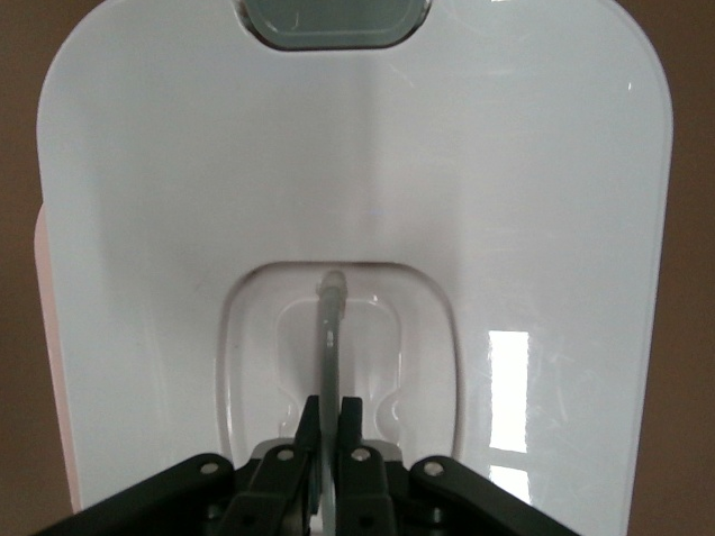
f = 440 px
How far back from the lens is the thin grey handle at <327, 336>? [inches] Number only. 6.2
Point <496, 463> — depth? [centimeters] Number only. 16.7
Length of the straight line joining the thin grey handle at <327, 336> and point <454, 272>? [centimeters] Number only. 5.1
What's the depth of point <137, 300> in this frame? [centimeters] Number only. 16.7
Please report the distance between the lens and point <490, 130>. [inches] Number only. 5.7
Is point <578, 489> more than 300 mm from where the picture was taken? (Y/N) N
